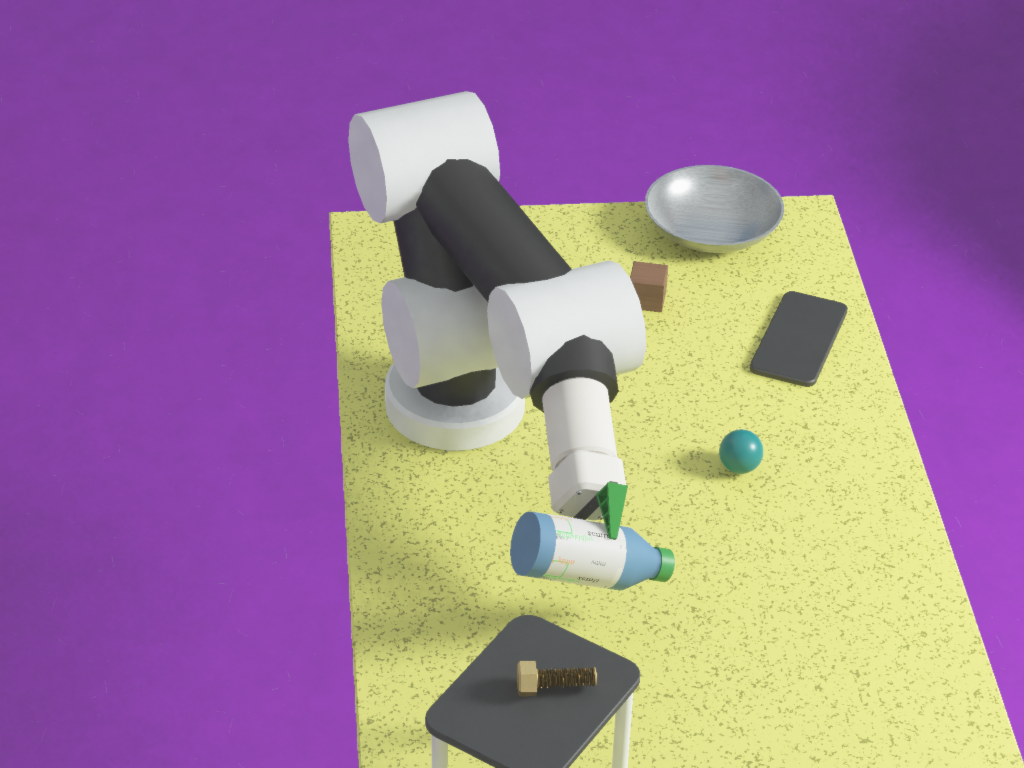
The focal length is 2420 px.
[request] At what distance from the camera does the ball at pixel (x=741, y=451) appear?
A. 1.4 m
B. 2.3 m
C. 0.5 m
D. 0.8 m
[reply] B. 2.3 m
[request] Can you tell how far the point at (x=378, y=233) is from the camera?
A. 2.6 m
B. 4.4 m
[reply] A. 2.6 m
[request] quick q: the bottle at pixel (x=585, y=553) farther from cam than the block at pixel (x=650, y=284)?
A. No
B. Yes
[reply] A. No
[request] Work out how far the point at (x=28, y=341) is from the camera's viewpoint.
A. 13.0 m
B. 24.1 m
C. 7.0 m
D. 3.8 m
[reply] D. 3.8 m
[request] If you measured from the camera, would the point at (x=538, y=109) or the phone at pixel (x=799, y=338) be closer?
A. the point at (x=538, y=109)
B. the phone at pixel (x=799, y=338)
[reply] B. the phone at pixel (x=799, y=338)
